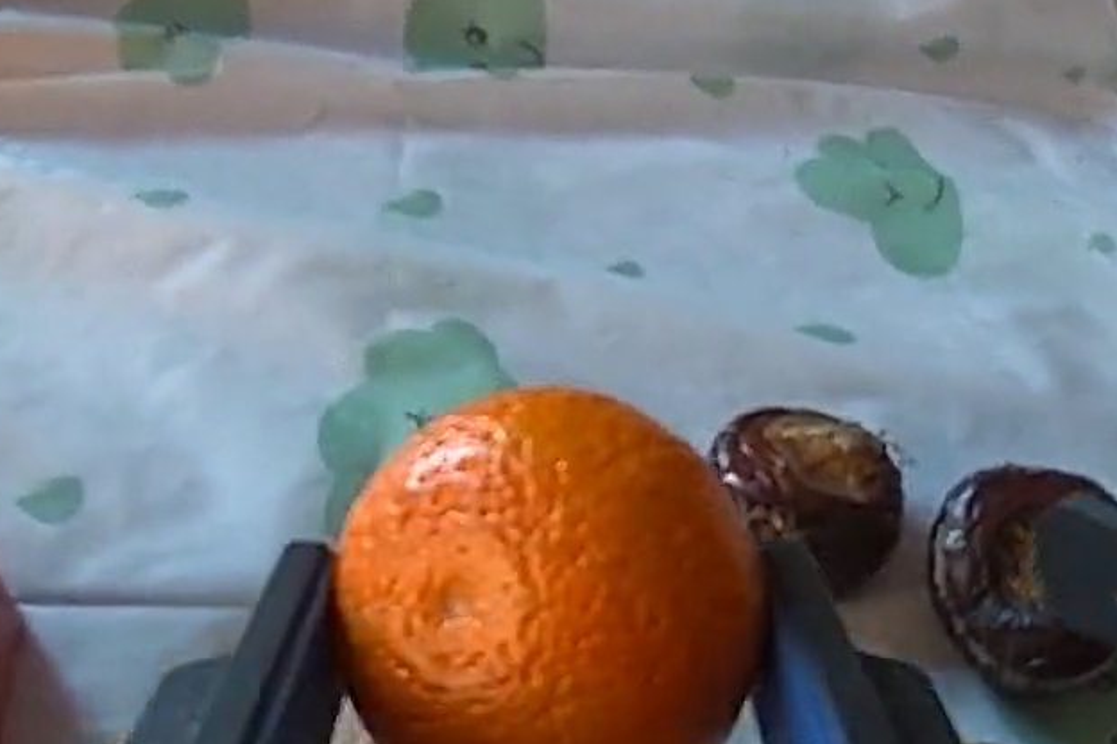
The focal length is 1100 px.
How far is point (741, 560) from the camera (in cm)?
10.4
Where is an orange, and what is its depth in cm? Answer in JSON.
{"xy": [550, 574], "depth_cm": 9.7}
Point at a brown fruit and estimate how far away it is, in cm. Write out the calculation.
Pixel: (808, 478)
Opposite edges: (724, 428), (896, 541)
Size in pixels = sqrt((896 - 724)^2 + (541 - 428)^2) = 206 px
True size: about 3.6 cm
Distance from the camera = focal length * true size / size in pixels = 1100 * 3.6 / 206 = 19.2 cm
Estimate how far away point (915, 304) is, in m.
0.245
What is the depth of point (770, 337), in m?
0.234
